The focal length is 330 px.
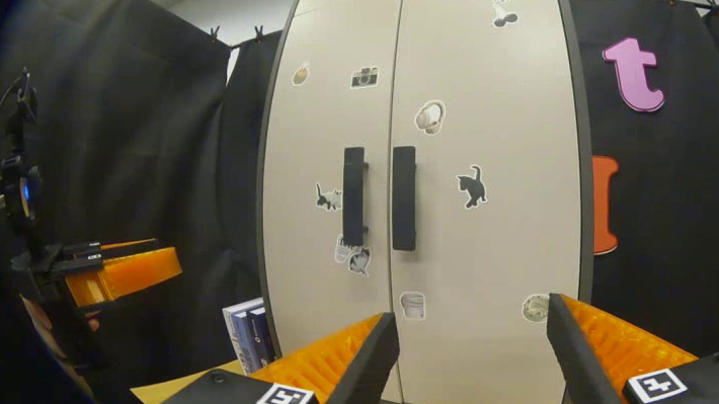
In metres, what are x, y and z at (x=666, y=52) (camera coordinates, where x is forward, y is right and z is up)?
(0.572, 0.943, 0.549)

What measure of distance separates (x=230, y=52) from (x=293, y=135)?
1.258 m

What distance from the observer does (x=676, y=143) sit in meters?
0.586

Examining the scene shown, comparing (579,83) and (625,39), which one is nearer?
(579,83)

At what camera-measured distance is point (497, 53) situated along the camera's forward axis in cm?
39.6

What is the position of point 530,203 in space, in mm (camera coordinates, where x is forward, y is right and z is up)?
(377, 219, -5)

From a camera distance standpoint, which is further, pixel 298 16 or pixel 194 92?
pixel 194 92

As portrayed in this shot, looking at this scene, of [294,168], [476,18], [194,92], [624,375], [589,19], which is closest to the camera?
[624,375]

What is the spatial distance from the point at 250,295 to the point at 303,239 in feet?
3.295

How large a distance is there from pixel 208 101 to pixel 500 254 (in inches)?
58.10

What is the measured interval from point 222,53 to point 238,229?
96.5 centimetres

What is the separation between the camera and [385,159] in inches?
19.11

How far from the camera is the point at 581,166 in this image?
13.42 inches

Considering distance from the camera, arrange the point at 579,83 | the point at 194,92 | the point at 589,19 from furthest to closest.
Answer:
the point at 194,92, the point at 589,19, the point at 579,83

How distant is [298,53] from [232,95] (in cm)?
98.1

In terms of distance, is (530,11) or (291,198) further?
(291,198)

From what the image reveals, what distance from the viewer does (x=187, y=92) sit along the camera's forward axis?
1.283m

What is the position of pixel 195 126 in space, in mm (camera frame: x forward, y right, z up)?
(1337, -784, 357)

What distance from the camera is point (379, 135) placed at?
1.612 feet

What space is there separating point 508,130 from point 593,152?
602 millimetres

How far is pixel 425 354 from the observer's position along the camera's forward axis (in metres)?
0.460

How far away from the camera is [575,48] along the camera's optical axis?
338 millimetres

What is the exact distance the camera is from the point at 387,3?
0.499 m
